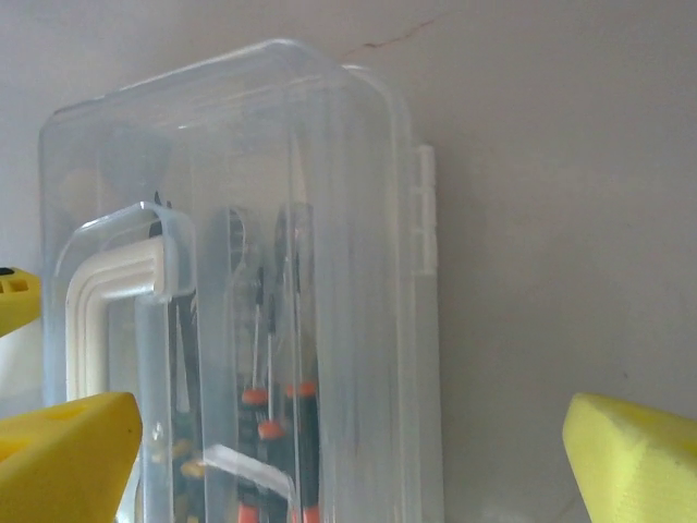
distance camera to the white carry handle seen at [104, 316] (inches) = 6.4
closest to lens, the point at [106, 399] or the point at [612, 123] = point at [106, 399]
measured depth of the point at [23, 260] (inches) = 16.1
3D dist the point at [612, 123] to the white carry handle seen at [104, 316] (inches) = 9.1
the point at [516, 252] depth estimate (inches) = 8.3
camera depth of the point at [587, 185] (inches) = 7.8
